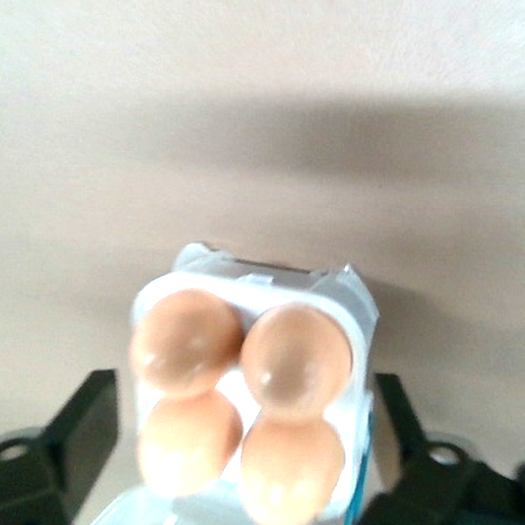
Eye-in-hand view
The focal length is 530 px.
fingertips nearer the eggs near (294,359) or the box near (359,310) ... the eggs
